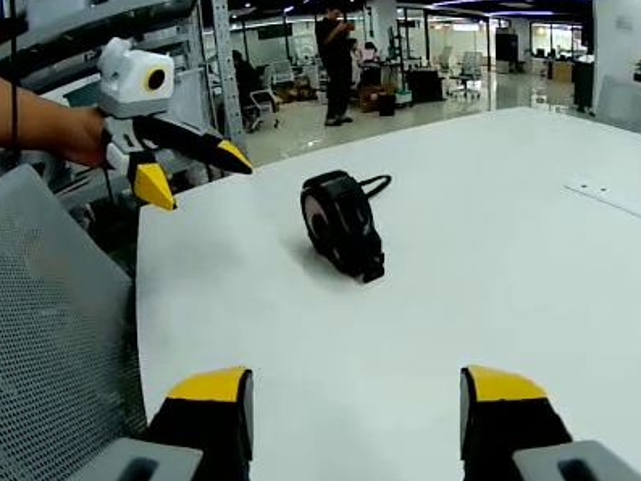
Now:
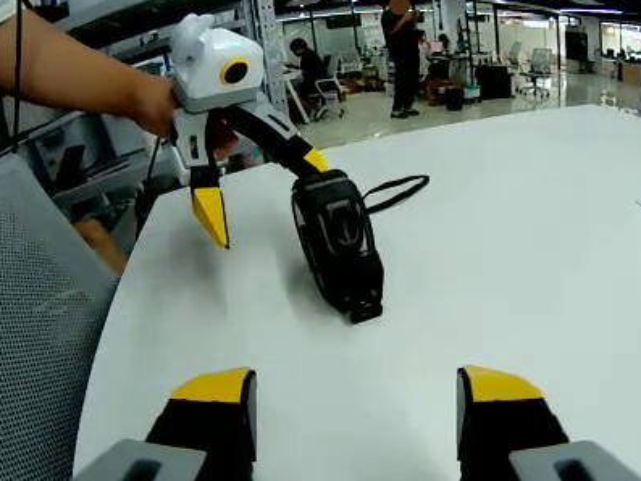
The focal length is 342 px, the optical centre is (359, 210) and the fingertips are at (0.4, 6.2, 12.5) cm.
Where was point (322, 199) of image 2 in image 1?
[335, 192]
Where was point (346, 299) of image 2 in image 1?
[357, 267]
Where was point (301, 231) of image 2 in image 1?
[311, 221]
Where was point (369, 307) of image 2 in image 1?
[375, 268]
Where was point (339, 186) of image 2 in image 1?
[346, 182]
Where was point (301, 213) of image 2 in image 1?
[317, 204]
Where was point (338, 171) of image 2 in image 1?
[340, 172]
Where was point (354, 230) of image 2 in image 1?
[363, 212]
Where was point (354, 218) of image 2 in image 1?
[361, 205]
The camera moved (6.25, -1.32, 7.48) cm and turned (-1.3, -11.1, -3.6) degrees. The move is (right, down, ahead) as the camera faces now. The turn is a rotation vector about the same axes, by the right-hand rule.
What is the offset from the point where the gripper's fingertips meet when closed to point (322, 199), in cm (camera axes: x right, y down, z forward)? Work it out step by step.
In image 1: (335, 192)
Lens distortion: small
With the camera's turn undone = (335, 192) rotated by (1.3, 11.1, 3.6) degrees = (403, 185)
Parallax in x = 403 - 322 = 81 px
Pixels from centre = 403 - 359 = 44 px
Depth = (focal length * move right - pixels from centre * move ahead) / parallax = (342 * 6.25 - 44 * 7.48) / 81 = (2137.5 - 329.12) / 81 = 1808.38 / 81 = 22.3 cm
Right of the camera = (x - centre x) * depth / focal length = (322 - 359) * 22.3 / 342 = -2.4 cm
Down from the camera = (y - centre y) * depth / focal length = (199 - 210) * 22.3 / 342 = -0.7 cm
Offset = (right, down, depth) - fingertips = (-2.4, -0.7, 22.3) - (0.4, 6.2, 12.5) = (-2.8, -6.9, 9.8) cm
Between the fingers? no
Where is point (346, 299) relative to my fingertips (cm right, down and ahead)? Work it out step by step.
In image 1: (357, 267)
Lens distortion: small
With the camera's turn undone = (357, 267) rotated by (1.3, 11.1, 3.6) degrees = (420, 262)
Parallax in x = 420 - 346 = 74 px
Pixels from centre = 420 - 359 = 61 px
Depth = (focal length * move right - pixels from centre * move ahead) / parallax = (342 * 6.25 - 61 * 7.48) / 74 = (2137.5 - 456.28) / 74 = 1681.22 / 74 = 22.7 cm
Right of the camera: about -0.9 cm
Down from the camera: about 6.1 cm
Offset = (right, down, depth) - fingertips = (-0.9, 6.1, 22.7) - (0.4, 6.2, 12.5) = (-1.3, -0.1, 10.2) cm
Between the fingers? no
